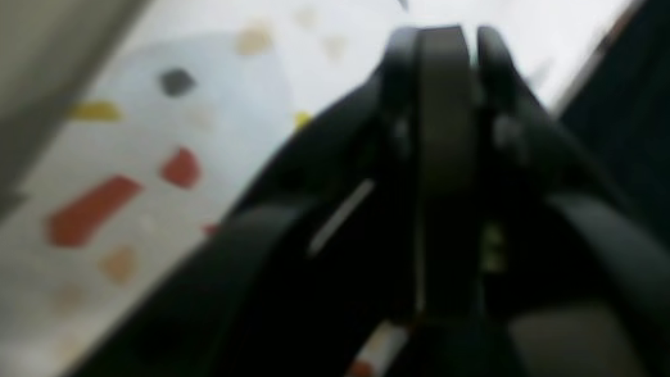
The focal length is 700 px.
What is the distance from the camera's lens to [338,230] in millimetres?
87

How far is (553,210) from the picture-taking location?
8.0cm

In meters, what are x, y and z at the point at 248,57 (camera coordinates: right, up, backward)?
(-0.019, 0.030, -0.161)

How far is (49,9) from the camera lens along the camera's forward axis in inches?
6.35

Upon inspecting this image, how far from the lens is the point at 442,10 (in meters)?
0.168

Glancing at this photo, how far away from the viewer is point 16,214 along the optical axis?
162 millimetres

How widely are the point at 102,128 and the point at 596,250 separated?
0.118 meters

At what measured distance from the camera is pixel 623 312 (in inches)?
2.58

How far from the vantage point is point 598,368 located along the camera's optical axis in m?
0.072

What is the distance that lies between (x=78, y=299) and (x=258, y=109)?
0.191 ft

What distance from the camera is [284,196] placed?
0.089m

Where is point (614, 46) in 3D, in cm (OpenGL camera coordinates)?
(7.4, 3.7, -17.4)

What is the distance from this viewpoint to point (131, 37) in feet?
0.504

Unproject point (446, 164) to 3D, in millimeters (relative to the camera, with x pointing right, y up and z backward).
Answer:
(16, 3, -97)

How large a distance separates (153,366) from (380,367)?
0.384 feet
